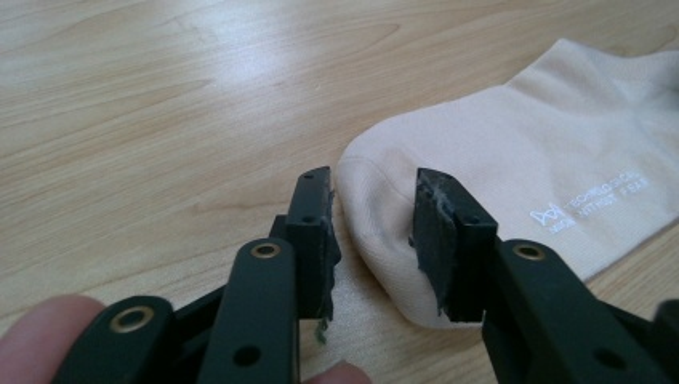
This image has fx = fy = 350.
Prompt: distance from the surface at (622,44) to the surface at (305,349)? Answer in cm. Answer in JSON.
Response: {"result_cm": 22.2}

Prompt: What distance separates the surface at (111,63) from the camera? Answer in cm. Answer in JSON.
Response: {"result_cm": 14.7}

Prompt: Distance of the surface at (593,165) relative to the surface at (111,63)? Answer in cm. Answer in JSON.
Response: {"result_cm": 20.1}

Prompt: Given the surface at (622,44) and the surface at (593,165), return the one closer to the camera. Answer in JSON.
Response: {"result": "surface at (593,165)"}

Prompt: Can you tell me which is farther away, the surface at (305,349) or the surface at (660,202)? Answer in JSON.
Response: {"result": "surface at (660,202)"}

